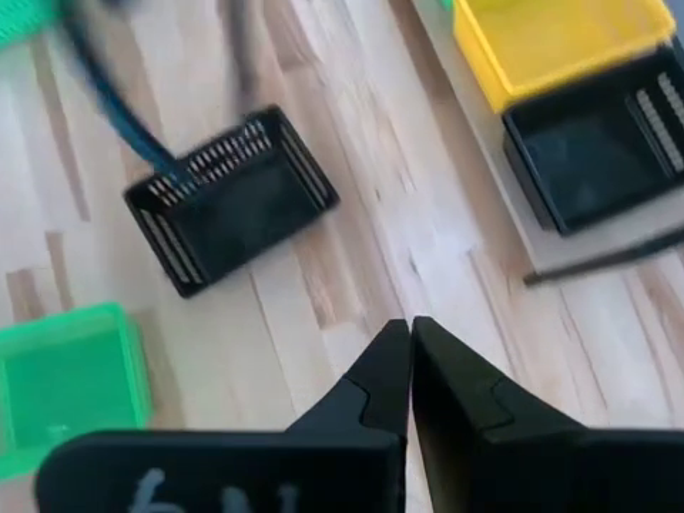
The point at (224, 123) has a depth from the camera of 47 cm.
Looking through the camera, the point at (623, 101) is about 40 cm away.
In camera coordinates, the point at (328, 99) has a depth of 47 cm.
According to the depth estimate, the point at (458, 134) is 46 cm from the camera.
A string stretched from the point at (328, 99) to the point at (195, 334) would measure 27 cm.
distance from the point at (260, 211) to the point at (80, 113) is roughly 21 cm
